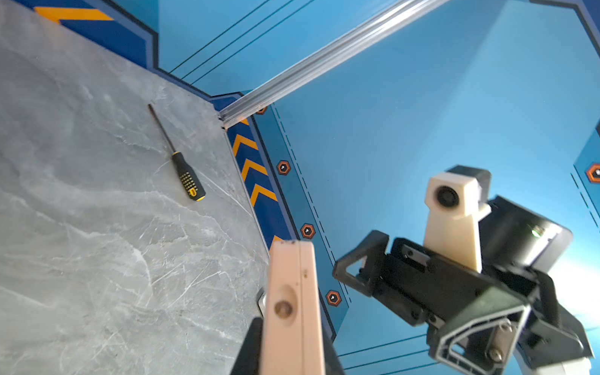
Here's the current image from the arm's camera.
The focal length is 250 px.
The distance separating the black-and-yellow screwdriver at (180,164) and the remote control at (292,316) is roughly 463mm.
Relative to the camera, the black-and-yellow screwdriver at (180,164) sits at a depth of 467mm.
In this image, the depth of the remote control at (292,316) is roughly 69mm.
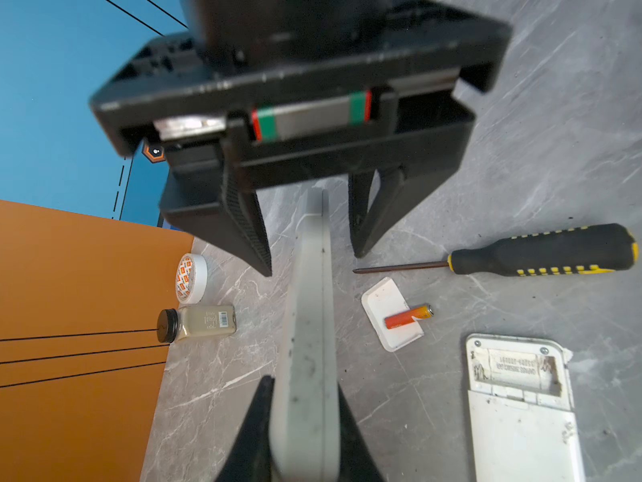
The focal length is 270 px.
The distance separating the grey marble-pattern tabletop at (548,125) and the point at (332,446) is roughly 252mm.
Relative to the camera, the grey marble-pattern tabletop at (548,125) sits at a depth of 210mm.
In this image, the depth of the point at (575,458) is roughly 170mm.
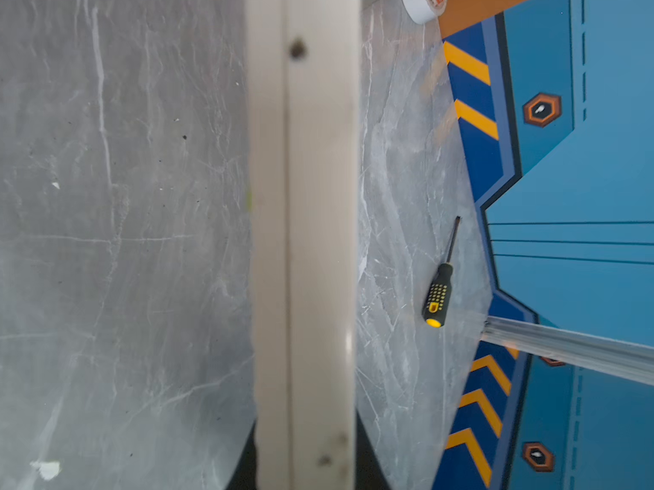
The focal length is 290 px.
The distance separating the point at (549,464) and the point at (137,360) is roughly 662mm.
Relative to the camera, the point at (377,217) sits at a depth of 328mm.
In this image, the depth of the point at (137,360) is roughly 159mm.
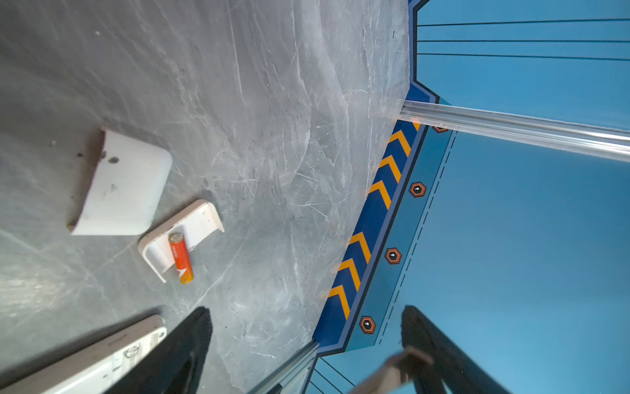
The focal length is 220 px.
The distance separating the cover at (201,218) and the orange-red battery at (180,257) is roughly 30mm.
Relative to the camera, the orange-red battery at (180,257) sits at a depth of 167mm.
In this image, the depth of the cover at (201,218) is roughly 180mm.
